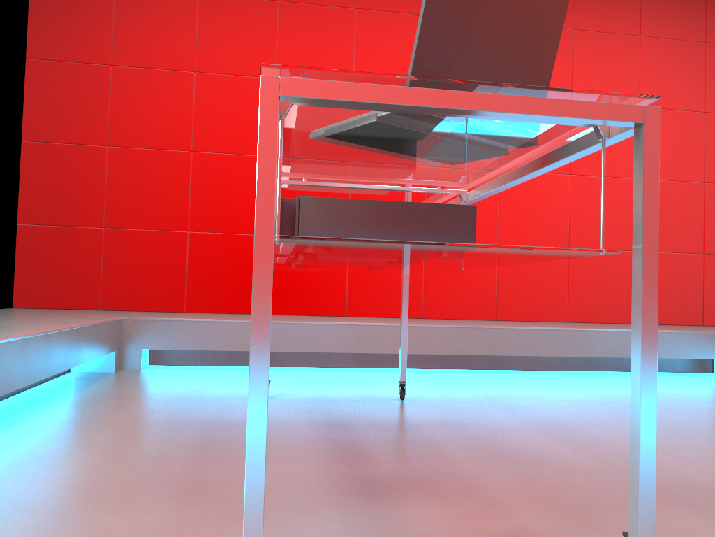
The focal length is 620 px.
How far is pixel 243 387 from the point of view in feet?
8.38

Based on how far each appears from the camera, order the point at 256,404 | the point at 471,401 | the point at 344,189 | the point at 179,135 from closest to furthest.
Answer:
the point at 256,404 → the point at 344,189 → the point at 471,401 → the point at 179,135

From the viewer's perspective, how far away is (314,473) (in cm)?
138

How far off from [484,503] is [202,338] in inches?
82.3

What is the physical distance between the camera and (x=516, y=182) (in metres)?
1.32

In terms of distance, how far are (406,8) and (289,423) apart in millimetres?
3135

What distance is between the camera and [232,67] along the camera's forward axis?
12.8 ft

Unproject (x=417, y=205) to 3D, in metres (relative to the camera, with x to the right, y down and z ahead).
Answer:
(0.11, -0.11, 1.13)

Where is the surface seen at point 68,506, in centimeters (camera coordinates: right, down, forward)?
(-53, 43, 113)

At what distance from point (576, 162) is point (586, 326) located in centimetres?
119

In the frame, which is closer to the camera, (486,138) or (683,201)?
(486,138)

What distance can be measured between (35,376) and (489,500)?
1417 mm

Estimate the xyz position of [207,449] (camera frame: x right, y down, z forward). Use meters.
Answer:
(-0.38, 0.45, 1.55)

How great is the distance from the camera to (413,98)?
31.8 inches

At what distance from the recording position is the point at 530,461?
1534 millimetres

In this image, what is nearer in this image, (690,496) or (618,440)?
(690,496)

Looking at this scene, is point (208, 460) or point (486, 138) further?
point (208, 460)

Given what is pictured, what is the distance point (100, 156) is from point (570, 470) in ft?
10.8

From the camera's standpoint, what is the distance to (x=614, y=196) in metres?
4.24

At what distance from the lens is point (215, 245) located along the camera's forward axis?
152 inches

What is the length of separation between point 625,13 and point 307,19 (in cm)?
221

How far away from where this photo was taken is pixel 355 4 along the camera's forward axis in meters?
4.03

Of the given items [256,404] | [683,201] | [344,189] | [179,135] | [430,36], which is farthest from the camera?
[683,201]
